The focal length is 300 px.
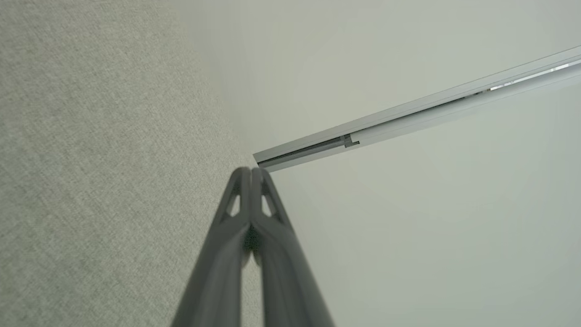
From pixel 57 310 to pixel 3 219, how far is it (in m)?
0.049

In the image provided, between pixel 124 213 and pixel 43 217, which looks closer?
pixel 43 217

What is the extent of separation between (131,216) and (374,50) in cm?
59.5

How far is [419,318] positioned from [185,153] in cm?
103.8

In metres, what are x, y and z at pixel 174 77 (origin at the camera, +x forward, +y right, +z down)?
(0.294, -0.116, -0.087)

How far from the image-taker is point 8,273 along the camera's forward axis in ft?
0.381

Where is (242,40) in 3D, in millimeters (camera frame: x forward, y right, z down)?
(650, -104, -270)

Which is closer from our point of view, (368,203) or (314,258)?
(368,203)

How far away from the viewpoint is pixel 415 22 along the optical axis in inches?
23.96

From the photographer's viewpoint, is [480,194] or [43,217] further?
[480,194]

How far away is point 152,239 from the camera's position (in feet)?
0.649

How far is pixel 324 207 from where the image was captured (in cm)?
86.0

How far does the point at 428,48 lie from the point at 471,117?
18.8 centimetres

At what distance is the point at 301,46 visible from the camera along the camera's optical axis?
0.648m

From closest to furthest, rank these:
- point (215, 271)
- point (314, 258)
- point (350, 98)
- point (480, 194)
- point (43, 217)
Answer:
1. point (215, 271)
2. point (43, 217)
3. point (350, 98)
4. point (480, 194)
5. point (314, 258)

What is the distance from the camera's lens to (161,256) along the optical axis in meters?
0.202

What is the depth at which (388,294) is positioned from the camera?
3.226 feet

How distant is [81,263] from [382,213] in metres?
0.786

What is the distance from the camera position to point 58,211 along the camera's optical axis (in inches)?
5.65

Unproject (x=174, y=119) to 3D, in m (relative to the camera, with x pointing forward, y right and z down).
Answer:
(0.267, -0.106, -0.041)

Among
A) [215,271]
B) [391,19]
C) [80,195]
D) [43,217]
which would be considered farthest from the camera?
[391,19]

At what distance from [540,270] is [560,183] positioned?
27.6cm

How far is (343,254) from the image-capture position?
0.930 metres
